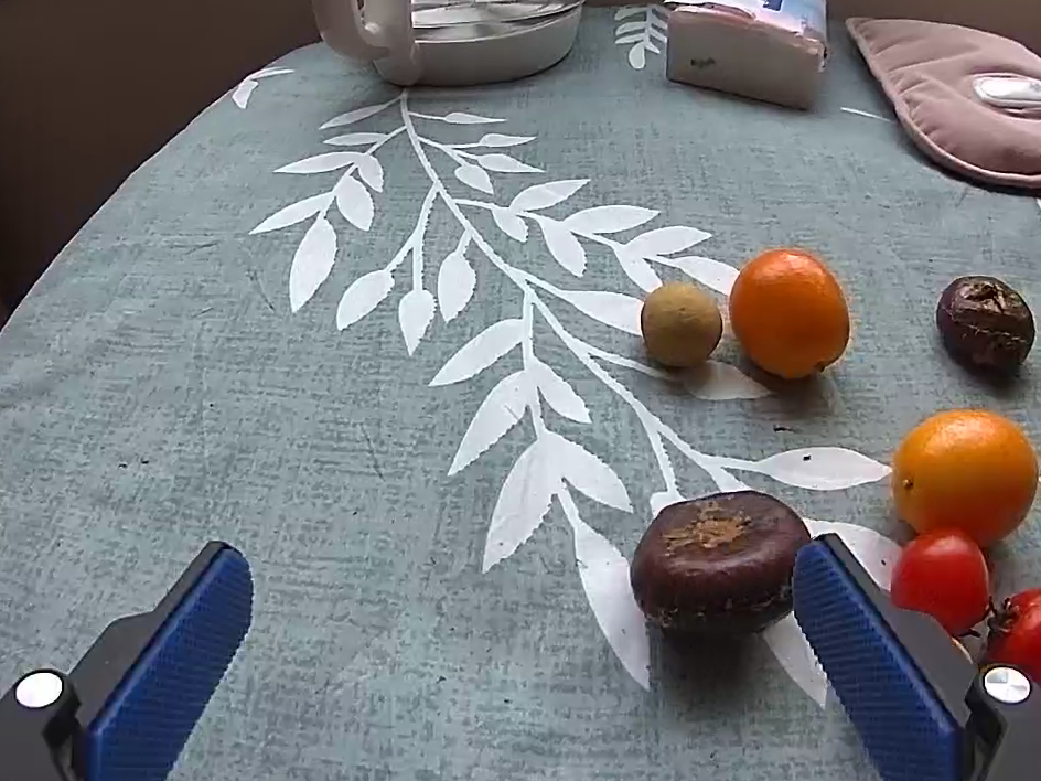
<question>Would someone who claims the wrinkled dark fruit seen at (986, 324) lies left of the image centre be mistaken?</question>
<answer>yes</answer>
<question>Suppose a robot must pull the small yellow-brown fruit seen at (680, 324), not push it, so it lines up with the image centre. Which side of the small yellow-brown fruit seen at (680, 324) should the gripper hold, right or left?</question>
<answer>left</answer>
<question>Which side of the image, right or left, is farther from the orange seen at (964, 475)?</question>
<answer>left</answer>
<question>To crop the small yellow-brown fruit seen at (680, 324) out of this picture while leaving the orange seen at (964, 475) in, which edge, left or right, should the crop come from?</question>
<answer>left</answer>
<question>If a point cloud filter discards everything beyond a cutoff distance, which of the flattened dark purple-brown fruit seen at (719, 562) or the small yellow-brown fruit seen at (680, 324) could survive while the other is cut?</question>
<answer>the flattened dark purple-brown fruit</answer>
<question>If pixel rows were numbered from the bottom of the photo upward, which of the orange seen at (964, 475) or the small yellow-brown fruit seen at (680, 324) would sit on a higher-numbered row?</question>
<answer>the small yellow-brown fruit</answer>
